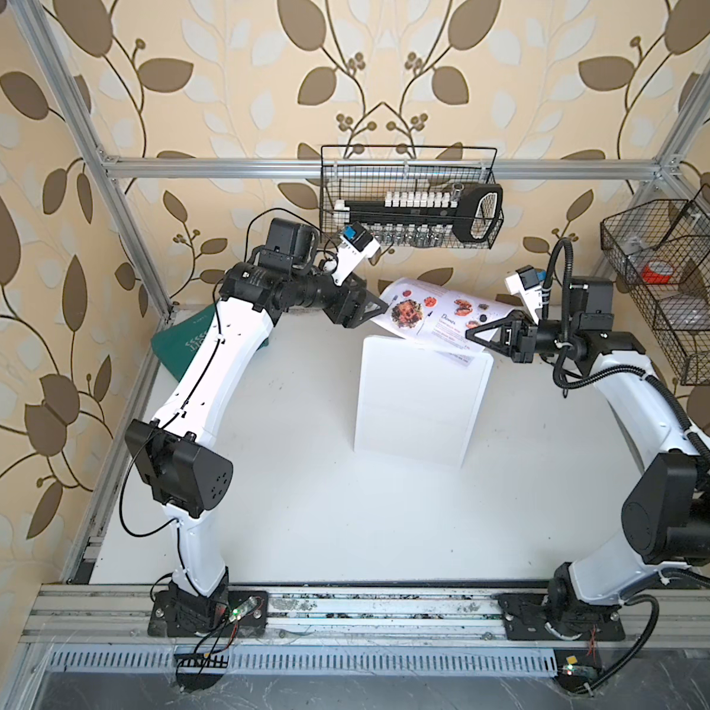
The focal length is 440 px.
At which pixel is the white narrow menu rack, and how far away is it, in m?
(399, 386), 0.781 m
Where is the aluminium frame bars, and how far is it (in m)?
(666, 168), 0.905 m
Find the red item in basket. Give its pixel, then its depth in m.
(654, 271), 0.820 m
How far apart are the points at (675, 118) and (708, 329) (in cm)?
43.9
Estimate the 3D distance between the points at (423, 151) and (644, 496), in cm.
75.0
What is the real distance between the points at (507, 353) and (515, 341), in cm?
2.4
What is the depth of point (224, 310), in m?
0.542
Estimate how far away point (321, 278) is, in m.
0.657
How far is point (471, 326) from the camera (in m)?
0.736
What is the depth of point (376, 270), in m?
1.164
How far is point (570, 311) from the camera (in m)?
0.689
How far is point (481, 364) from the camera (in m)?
0.759
